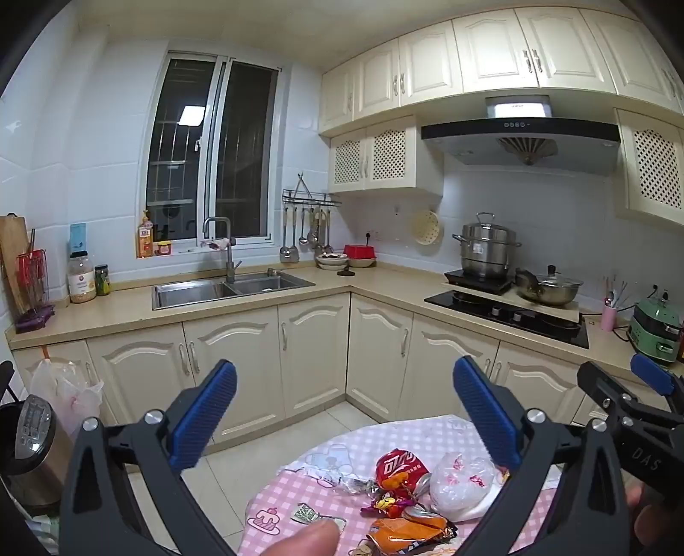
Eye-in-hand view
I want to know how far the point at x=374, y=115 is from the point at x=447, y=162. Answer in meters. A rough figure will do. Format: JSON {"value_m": 0.5}
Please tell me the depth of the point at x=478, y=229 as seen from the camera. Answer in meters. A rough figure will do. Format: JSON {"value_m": 1.0}
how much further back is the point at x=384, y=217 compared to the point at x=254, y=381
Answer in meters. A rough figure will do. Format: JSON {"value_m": 0.8}
